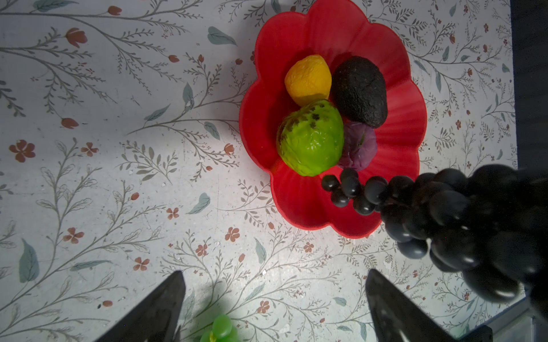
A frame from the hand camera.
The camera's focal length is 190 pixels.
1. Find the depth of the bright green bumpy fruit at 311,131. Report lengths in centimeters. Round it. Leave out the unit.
18
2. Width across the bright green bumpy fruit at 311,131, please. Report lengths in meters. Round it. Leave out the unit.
0.07
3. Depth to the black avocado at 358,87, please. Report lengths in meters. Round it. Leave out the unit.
0.23
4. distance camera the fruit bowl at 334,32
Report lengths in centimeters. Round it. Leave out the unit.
23
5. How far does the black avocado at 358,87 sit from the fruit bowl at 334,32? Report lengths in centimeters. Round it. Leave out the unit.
7
